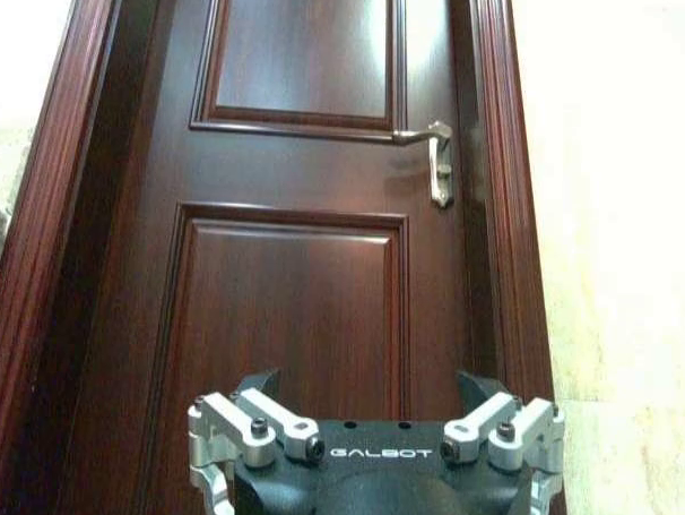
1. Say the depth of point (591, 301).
It's about 22.9in away.
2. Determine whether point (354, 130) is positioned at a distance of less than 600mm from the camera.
no
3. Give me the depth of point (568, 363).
About 21.9in.
